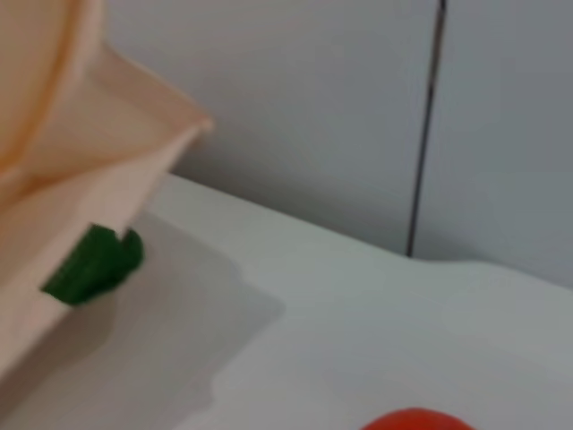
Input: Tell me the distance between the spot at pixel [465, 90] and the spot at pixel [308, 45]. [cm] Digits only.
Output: 11.5
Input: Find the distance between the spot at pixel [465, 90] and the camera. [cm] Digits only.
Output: 34.9
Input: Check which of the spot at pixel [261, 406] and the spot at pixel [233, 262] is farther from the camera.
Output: spot at pixel [233, 262]
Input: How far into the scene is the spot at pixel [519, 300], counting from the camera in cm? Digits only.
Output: 38.4
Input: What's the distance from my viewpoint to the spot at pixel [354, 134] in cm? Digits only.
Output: 41.3
